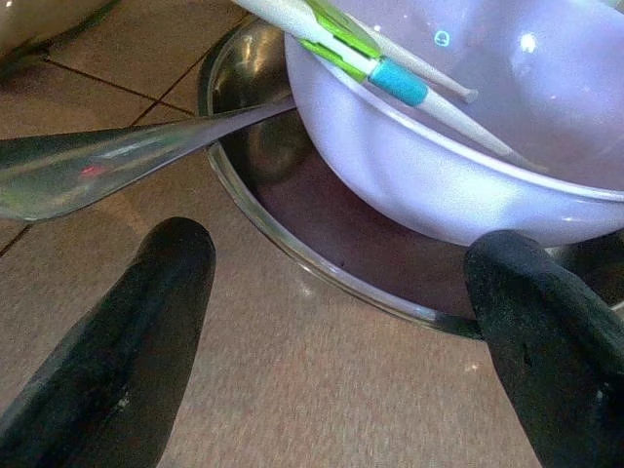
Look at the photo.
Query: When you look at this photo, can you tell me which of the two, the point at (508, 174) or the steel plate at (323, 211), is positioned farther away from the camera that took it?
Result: steel plate at (323, 211)
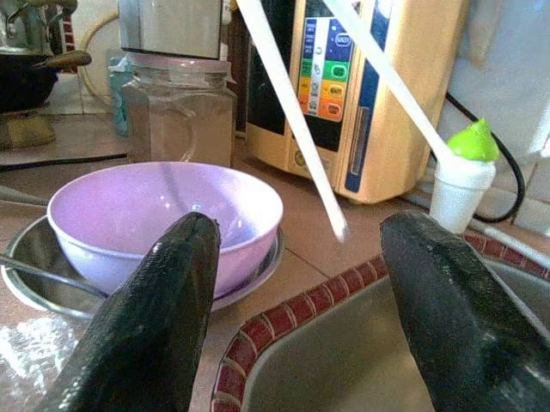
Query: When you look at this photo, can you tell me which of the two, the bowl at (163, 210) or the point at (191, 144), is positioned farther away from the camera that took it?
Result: point at (191, 144)
